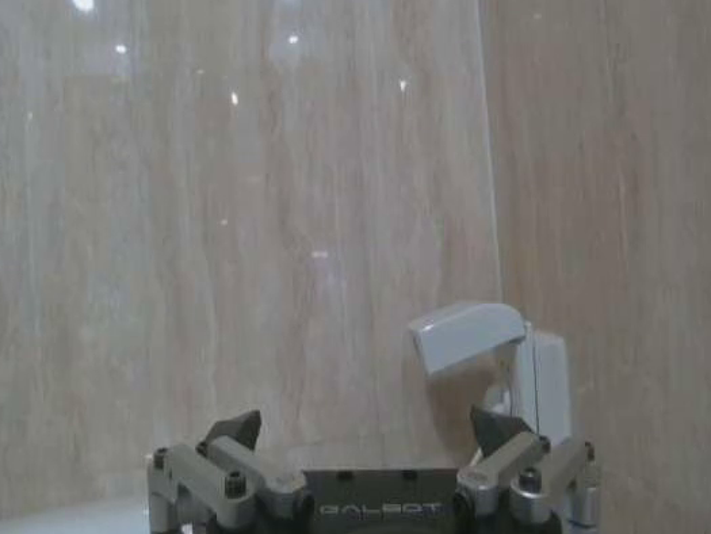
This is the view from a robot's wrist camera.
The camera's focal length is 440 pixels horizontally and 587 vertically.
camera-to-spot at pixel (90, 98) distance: 599 millimetres
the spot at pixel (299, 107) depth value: 616 millimetres
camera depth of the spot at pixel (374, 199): 609 millimetres
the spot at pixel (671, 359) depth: 311 millimetres
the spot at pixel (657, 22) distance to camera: 313 millimetres
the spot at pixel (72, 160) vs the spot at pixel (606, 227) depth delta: 208 millimetres
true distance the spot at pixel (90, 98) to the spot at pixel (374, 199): 407 millimetres
